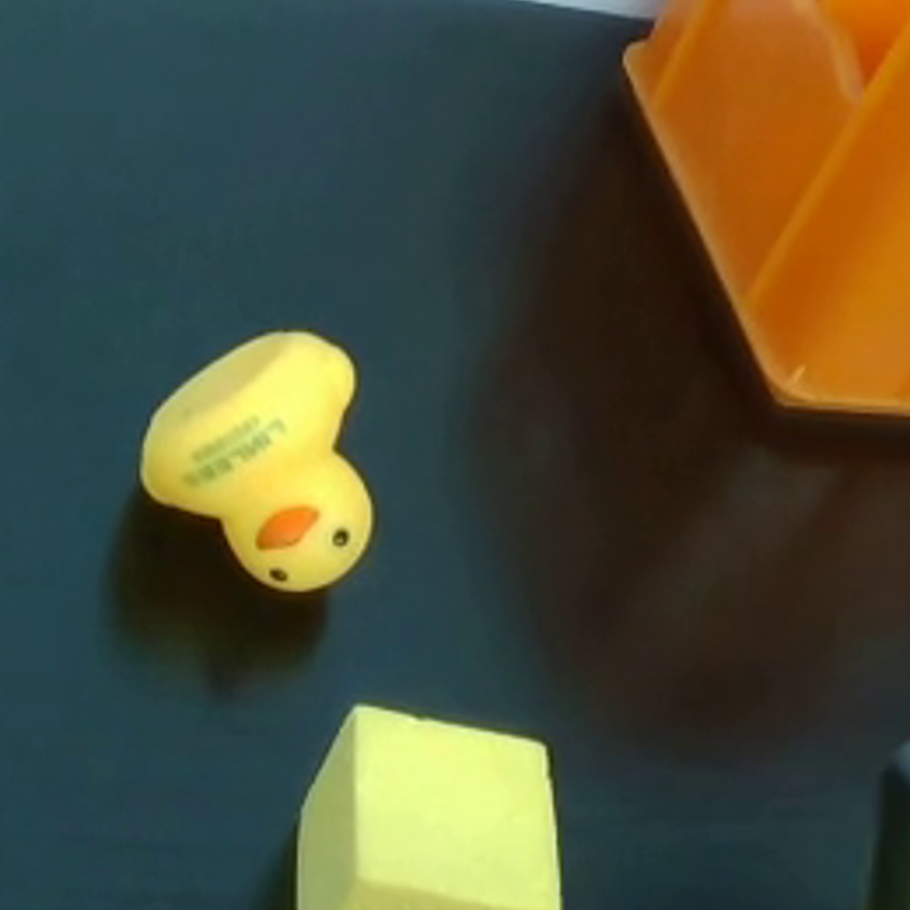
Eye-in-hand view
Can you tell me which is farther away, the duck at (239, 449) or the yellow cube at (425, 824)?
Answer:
The duck
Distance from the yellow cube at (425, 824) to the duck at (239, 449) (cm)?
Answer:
9.0cm
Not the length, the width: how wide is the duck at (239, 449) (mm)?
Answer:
49mm
